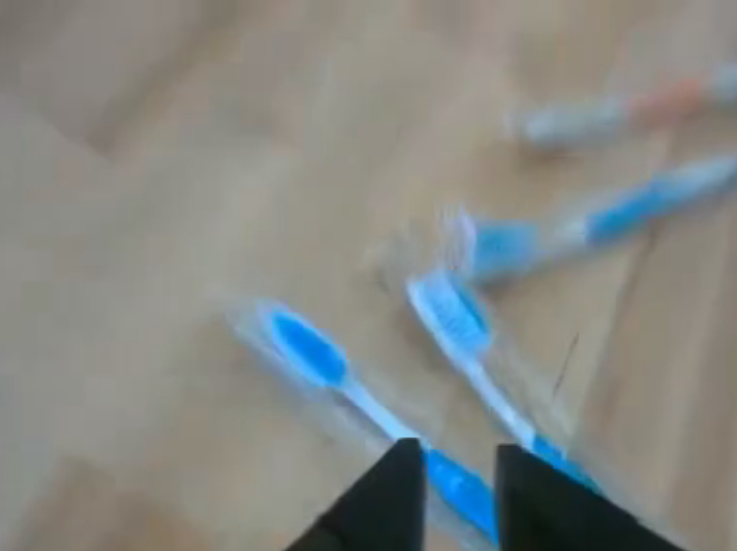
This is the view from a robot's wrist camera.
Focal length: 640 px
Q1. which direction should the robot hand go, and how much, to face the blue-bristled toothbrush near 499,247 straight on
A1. Right 28 mm / up 10 mm.

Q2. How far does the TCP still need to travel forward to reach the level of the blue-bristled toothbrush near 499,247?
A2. Approx. 158 mm.

